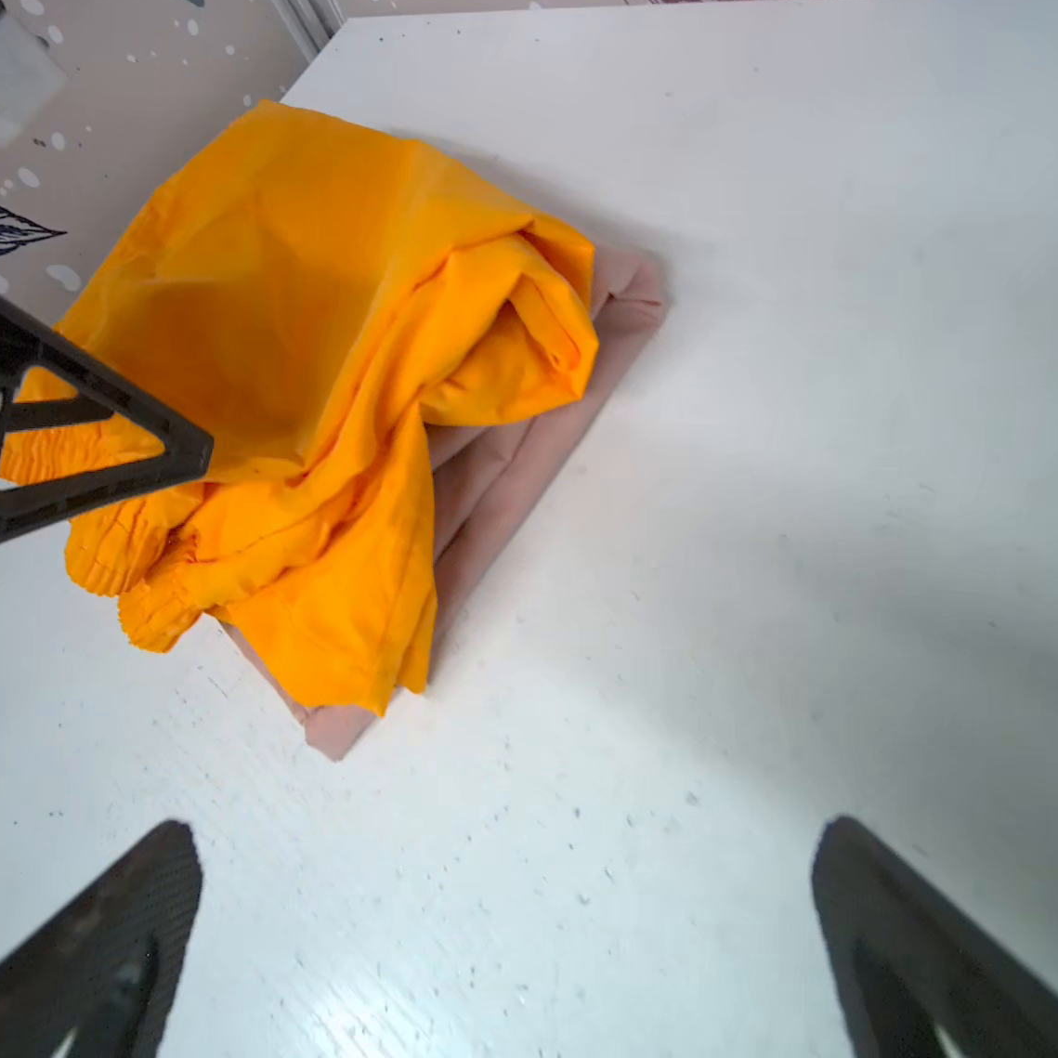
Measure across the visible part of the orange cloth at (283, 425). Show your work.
Physical size ≈ 25.7 cm
Edge pixels: (162, 650), (434, 149)
Size in the image = √((434 - 162)² + (650 - 149)²) = 570 px
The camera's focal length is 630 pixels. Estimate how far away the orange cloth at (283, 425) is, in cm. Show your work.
Distance from the camera = focal length × physical size / size in the image = 630 × 25.7 / 570 = 28.4 cm
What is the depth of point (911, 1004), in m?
0.076
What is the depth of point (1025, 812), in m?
0.183
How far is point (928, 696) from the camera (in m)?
0.204
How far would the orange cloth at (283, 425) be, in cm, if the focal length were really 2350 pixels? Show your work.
Distance from the camera = focal length × physical size / size in the image = 2350 × 25.7 / 570 = 106.0 cm
